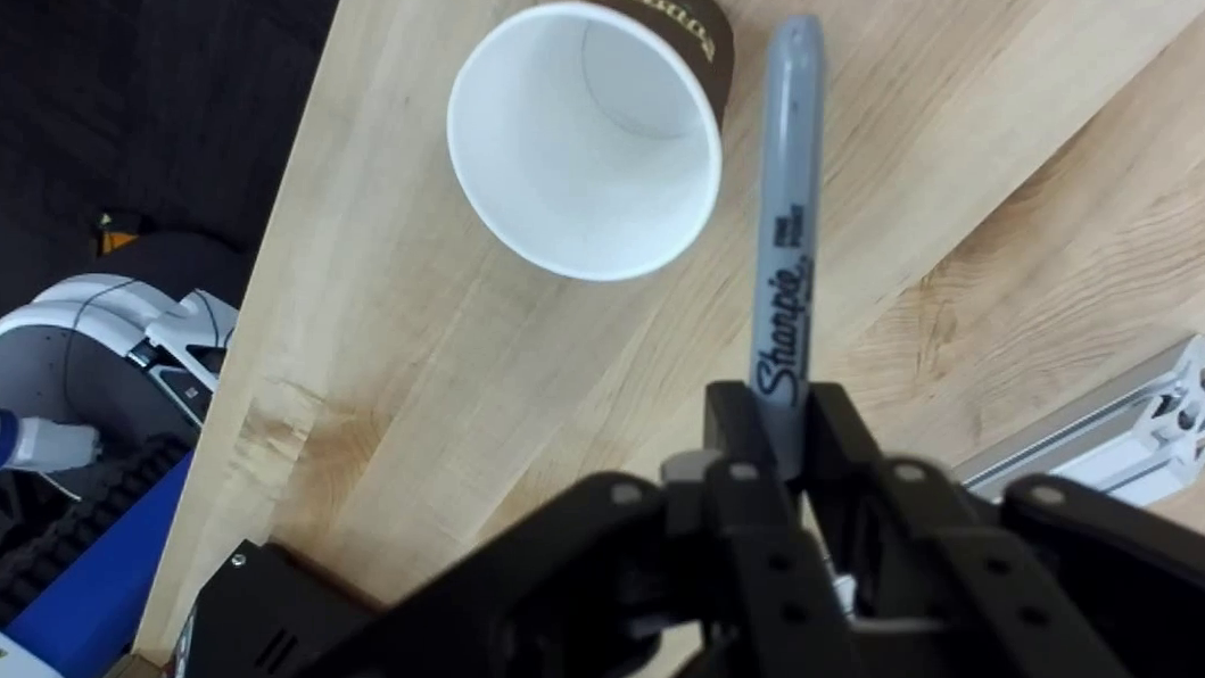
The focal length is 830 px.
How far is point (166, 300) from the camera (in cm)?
158.0
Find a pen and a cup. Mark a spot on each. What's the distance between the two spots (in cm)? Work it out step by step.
Pen: pixel (798, 42), depth ~ 15.3 cm
Cup: pixel (591, 91), depth ~ 34.8 cm
Gap across the image ~ 7.0 cm
Depth gap = 34.8 - 15.3 = 19.5 cm
Total distance = sqrt(gap across the image**2 + depth gap**2) = sqrt(7.0**2 + 19.5**2) = 20.7 cm
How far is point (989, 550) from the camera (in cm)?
10.1
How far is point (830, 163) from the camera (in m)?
0.351
